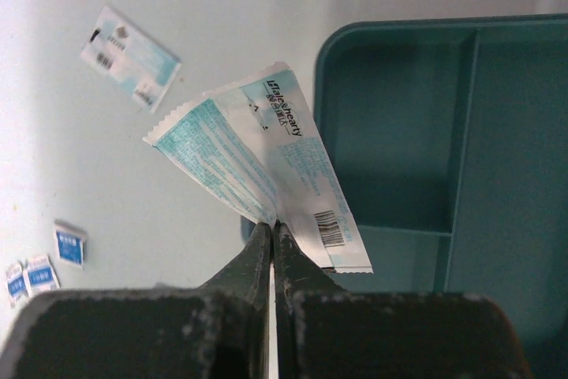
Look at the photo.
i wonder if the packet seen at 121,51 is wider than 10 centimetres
No.
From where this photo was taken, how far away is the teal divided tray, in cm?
17.8 centimetres.
